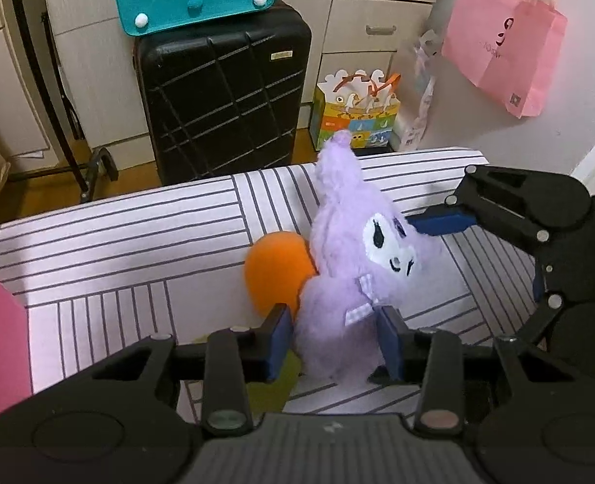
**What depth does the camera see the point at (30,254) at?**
About 18.8 cm from the camera.

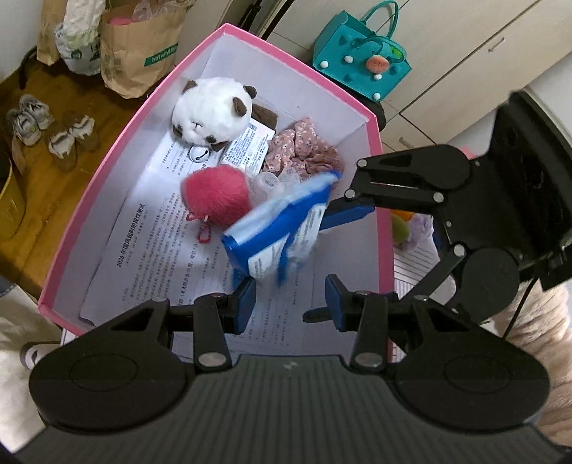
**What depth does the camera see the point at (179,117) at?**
About 21.0 cm from the camera.

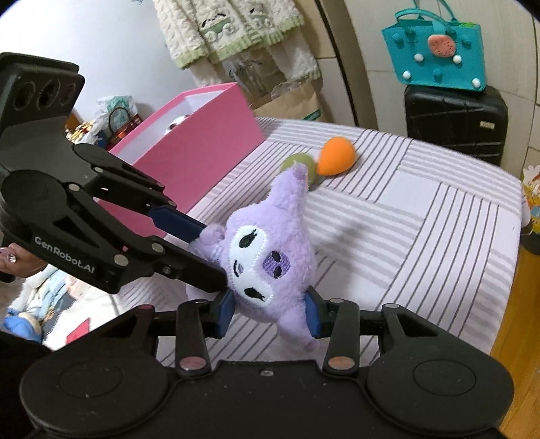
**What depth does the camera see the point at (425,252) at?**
About 17.7 cm from the camera.

